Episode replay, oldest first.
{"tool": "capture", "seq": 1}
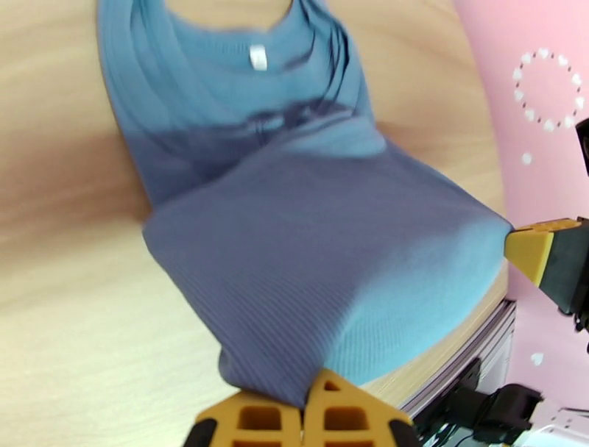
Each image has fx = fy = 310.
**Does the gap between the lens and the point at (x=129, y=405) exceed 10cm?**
Yep

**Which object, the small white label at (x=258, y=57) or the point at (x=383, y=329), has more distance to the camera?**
small white label at (x=258, y=57)

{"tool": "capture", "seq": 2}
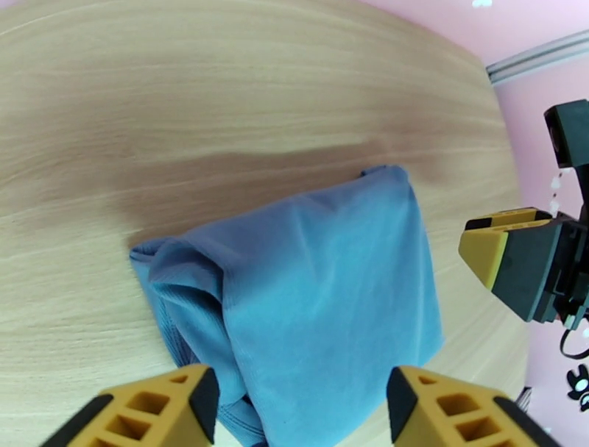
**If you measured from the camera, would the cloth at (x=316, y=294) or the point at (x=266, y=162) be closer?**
cloth at (x=316, y=294)

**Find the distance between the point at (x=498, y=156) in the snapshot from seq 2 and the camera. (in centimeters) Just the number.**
40.9

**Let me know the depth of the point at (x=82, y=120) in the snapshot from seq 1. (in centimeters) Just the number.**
14.4

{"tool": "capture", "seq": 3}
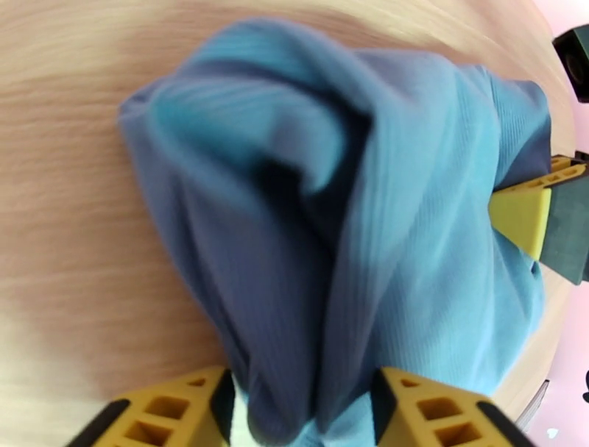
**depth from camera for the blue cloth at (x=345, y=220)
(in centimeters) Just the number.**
8.2

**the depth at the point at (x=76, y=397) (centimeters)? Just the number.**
7.1

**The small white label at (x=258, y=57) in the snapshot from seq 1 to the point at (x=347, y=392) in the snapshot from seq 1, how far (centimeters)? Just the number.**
22.4

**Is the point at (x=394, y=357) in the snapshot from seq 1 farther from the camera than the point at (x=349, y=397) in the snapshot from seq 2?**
Nope

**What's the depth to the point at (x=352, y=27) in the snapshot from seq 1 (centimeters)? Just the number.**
26.2

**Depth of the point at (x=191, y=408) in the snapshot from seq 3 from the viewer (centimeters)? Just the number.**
6.4

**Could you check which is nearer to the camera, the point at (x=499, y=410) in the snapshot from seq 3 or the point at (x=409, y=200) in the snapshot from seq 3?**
point at (x=499, y=410) in the snapshot from seq 3

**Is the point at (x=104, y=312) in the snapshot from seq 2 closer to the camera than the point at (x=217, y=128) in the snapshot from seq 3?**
Nope

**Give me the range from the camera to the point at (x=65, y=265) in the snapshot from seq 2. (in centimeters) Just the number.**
14.2

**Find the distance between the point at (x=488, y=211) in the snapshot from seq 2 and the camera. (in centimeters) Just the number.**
36.7

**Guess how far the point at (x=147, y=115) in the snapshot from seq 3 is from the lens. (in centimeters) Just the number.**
7.2

